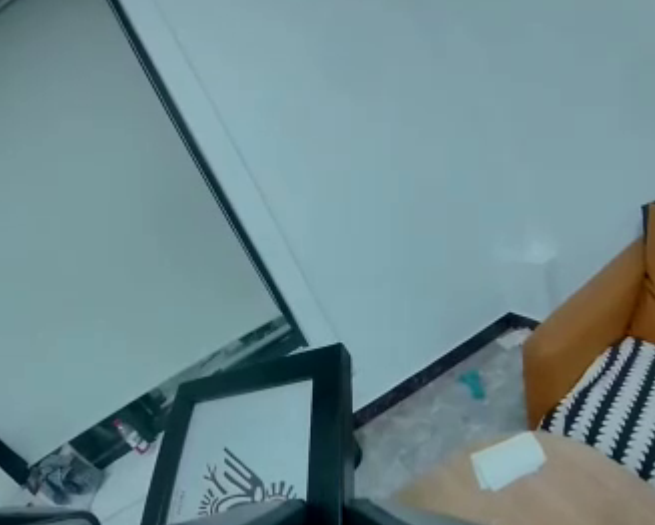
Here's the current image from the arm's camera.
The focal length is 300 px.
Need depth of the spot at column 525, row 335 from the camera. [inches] The spot at column 525, row 335 lies at roughly 49.7in from the camera.
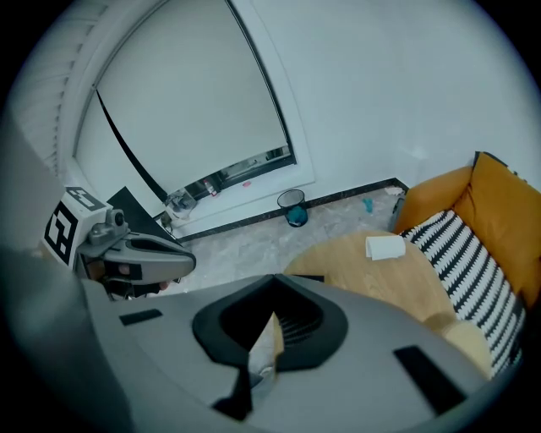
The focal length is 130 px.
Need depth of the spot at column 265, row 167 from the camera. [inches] The spot at column 265, row 167 lies at roughly 50.7in from the camera.
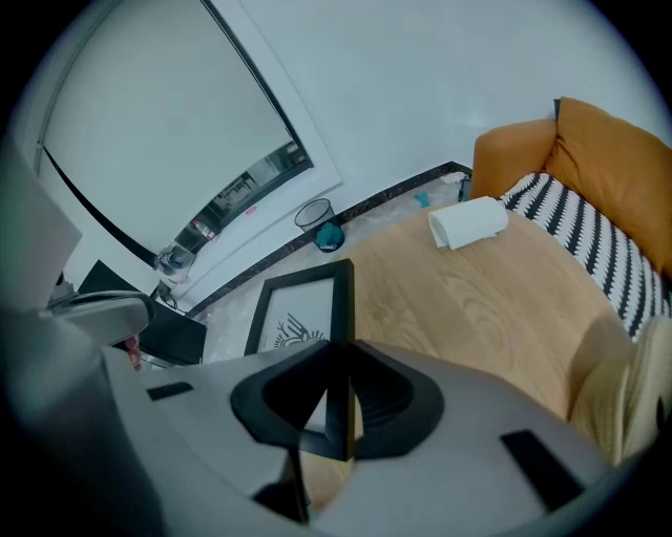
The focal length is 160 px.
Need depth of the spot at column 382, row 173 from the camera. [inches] The spot at column 382, row 173 lies at roughly 35.9in from the camera.
